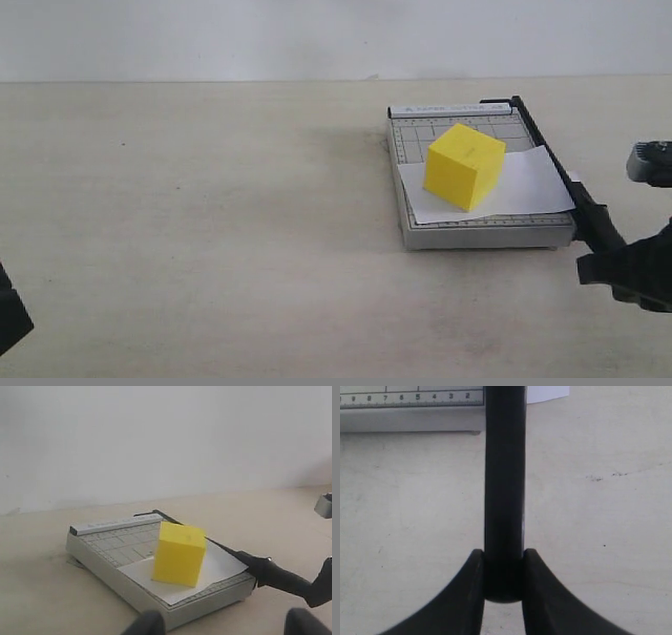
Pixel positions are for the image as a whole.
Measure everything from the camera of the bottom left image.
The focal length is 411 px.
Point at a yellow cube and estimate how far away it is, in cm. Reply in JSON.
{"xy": [179, 554], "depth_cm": 52.2}
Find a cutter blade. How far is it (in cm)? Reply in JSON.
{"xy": [278, 577], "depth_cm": 59.1}
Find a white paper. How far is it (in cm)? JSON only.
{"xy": [220, 565], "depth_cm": 62.0}
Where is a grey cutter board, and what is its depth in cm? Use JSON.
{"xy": [108, 542], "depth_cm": 59.8}
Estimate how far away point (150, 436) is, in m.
0.802
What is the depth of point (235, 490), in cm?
108.8
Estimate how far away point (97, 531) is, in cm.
61.2
